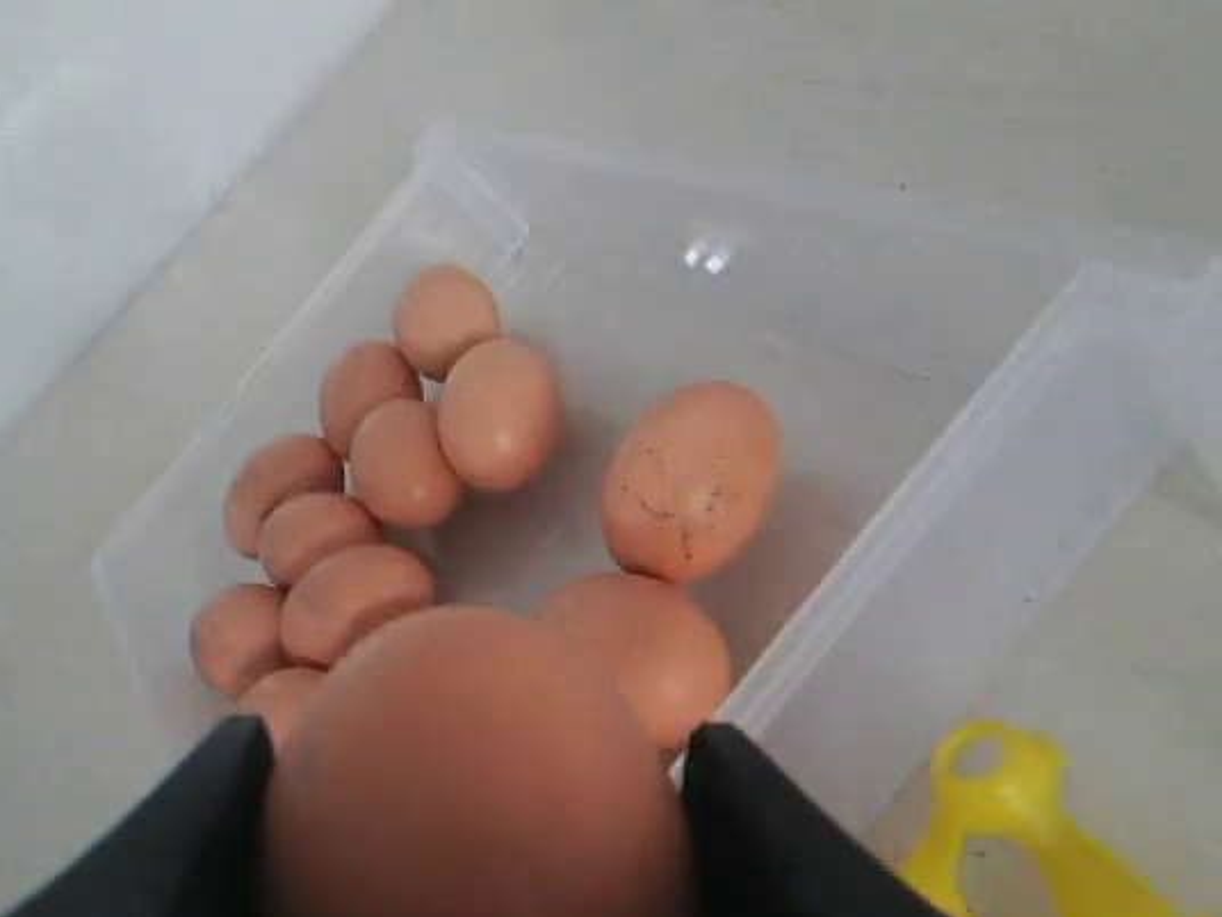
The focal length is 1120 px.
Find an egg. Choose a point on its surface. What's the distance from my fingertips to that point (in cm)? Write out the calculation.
Where the fingertips would meet: at (482, 798), depth ≈ 12.0 cm
Egg: at (479, 906), depth ≈ 8.9 cm
Ahead = object depth - fingertip depth = 8.9 - 12.0 = -3.1 cm
Right of the fingertips ≈ 0.0 cm
Down from the fingertips ≈ 0.0 cm
Straight-line distance = √(ahead² + right² + down²) = √((-3.1)² + 0.0² + 0.0²) = 3.1 cm
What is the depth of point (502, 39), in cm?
69.6
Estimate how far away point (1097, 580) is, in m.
0.247
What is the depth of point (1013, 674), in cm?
24.7
